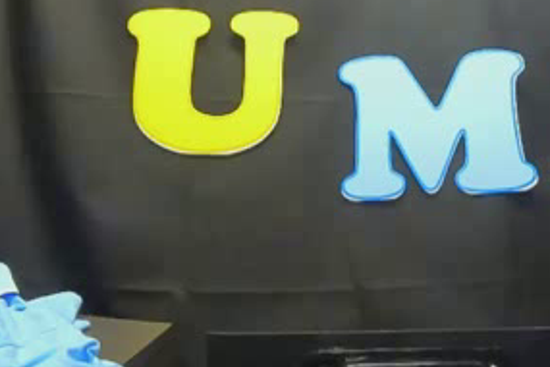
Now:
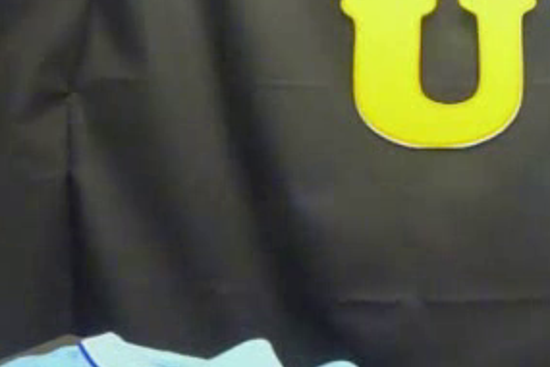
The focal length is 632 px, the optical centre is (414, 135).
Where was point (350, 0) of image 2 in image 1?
[135, 21]
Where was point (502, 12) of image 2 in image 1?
[268, 36]
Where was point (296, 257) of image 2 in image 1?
[77, 249]
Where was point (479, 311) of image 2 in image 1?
[237, 305]
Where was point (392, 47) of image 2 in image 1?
[168, 64]
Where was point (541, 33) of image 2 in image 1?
[302, 56]
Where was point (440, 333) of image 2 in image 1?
[203, 325]
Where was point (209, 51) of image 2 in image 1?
[10, 62]
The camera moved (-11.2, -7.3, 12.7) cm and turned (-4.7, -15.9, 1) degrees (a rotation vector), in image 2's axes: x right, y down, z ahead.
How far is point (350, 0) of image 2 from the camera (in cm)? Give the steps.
Match in image 1: (135, 21)
Lens distortion: too large to triangulate
Depth by eye ≈ 111.4 cm
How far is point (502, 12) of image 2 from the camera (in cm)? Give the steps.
Match in image 1: (268, 36)
Lens distortion: too large to triangulate
Depth by eye ≈ 108.5 cm
